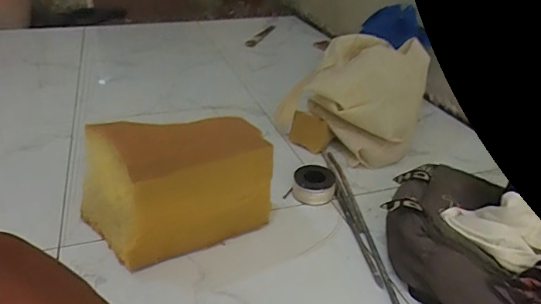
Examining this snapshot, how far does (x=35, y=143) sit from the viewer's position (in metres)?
1.04

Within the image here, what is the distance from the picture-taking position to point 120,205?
0.69 meters

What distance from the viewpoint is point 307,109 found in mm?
1022

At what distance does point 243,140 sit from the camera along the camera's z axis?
69.1cm

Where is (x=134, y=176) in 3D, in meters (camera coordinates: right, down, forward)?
(-0.193, 0.034, 0.625)

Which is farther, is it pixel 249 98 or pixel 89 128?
pixel 249 98

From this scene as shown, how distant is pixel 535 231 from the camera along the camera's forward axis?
2.194 ft

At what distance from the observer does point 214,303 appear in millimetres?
646

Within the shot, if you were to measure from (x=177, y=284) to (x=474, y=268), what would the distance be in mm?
432

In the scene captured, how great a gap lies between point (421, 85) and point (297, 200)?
1.354 feet

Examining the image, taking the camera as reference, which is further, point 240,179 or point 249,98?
point 249,98

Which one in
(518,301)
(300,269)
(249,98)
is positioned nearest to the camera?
(518,301)

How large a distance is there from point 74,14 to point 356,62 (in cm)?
125.6

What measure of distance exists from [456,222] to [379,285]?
14.8cm

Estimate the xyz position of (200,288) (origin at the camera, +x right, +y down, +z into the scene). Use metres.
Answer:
(-0.106, 0.207, 0.671)

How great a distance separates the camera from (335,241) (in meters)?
0.76

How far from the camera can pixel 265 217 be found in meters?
0.79

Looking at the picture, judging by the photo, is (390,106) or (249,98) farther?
(249,98)

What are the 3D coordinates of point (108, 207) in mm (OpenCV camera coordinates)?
(-262, 91, 718)

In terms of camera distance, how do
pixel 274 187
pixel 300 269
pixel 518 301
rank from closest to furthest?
1. pixel 518 301
2. pixel 300 269
3. pixel 274 187

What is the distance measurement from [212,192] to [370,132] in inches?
16.23

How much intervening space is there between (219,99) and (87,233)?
0.65 meters

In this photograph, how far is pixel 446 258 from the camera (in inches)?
24.52
